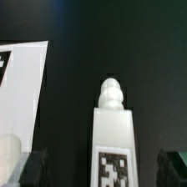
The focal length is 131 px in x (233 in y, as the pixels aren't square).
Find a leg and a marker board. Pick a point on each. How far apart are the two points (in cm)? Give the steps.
Leg: at (113, 138), depth ≈ 9.6 cm
Marker board: at (21, 83), depth ≈ 16.3 cm
Difference across the image ≈ 10.7 cm
Depth difference = 16.3 − 9.6 = 6.7 cm
Distance = √(difference across the image² + depth difference²) = √(10.7² + 6.7²) = 12.6 cm
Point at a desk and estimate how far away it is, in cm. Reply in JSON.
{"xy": [71, 100], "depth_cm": 15.2}
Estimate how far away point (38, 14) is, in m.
0.228
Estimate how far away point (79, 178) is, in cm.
11.7
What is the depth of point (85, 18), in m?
0.222
